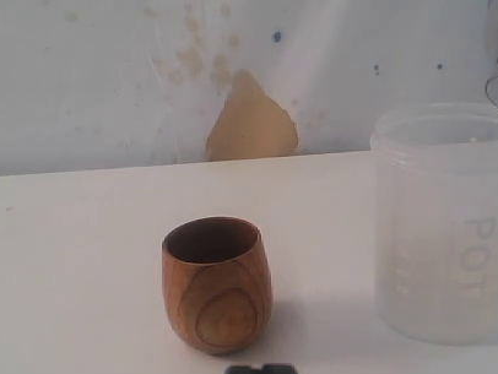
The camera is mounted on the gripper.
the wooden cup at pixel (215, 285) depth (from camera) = 37.3 centimetres
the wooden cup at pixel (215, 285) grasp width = 6.9 centimetres
